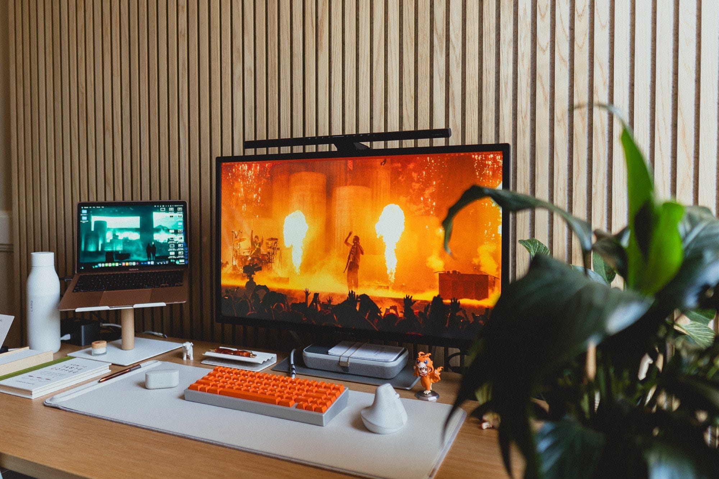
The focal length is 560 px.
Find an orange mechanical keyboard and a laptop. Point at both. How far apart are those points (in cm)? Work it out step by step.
Orange mechanical keyboard: pixel (269, 395), depth ≈ 102.4 cm
Laptop: pixel (129, 255), depth ≈ 147.3 cm
Offset in the image plane ≈ 50.2 cm
Depth offset = 147.3 − 102.4 = 44.9 cm
Straight-line distance = √(offset in the image plane² + depth offset²) = √(50.2² + 44.9²) = 67.4 cm
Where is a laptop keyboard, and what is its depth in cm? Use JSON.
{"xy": [128, 281], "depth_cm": 144.7}
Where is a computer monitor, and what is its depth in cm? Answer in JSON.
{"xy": [360, 241], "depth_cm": 122.9}
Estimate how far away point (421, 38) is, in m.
1.337
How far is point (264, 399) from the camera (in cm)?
101.5
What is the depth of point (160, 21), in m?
1.627
